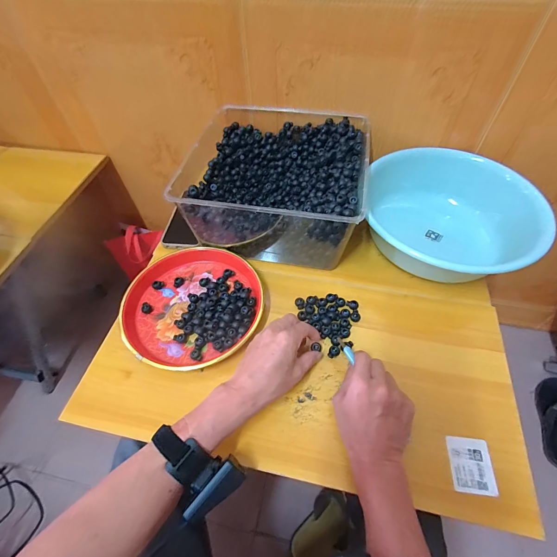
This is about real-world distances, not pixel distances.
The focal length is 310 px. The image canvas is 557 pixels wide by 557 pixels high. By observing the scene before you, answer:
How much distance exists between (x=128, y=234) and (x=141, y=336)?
0.473m

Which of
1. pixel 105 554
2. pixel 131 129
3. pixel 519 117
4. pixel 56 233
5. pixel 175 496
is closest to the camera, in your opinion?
pixel 105 554

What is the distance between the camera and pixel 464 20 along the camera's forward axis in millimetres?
432

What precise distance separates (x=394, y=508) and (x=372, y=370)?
0.140 m

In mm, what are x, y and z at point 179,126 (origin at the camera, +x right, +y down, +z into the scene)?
(-212, -324, 662)

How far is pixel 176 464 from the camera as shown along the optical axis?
30.7 cm

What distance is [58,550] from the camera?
0.804 feet

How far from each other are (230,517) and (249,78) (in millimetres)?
887

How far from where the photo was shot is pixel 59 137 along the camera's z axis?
0.734 meters

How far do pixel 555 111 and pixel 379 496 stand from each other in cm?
61.6

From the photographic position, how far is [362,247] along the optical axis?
1.910 ft

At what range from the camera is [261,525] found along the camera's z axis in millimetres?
689

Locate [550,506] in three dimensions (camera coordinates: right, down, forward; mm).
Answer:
(627, 527, 718)

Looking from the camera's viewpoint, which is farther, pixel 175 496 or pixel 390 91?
pixel 390 91

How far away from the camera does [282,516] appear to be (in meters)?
0.700

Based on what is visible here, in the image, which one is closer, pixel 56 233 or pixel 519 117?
pixel 519 117

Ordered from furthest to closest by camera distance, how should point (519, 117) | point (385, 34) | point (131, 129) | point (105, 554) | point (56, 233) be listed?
point (56, 233) → point (131, 129) → point (519, 117) → point (385, 34) → point (105, 554)

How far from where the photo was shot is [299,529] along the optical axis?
2.267 feet

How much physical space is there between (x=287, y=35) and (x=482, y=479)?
0.669 m

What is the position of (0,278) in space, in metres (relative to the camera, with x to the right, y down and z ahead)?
(-0.495, 0.000, 0.553)

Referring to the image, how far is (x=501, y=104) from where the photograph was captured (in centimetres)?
50.4

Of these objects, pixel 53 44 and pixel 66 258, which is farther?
pixel 66 258

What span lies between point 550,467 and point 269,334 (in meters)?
0.854
